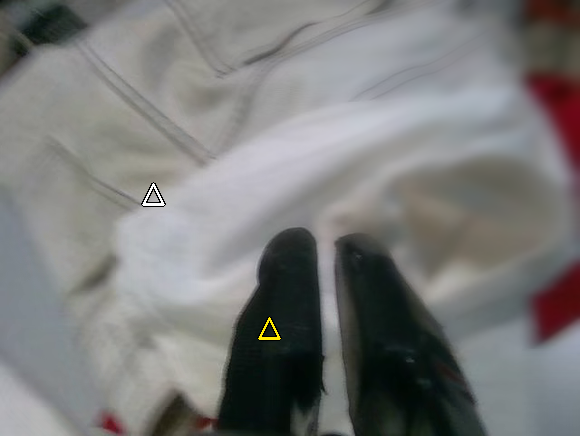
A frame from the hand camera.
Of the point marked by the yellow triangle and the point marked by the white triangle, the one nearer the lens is the point marked by the yellow triangle.
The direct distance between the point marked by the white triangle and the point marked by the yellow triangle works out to 18.4cm.
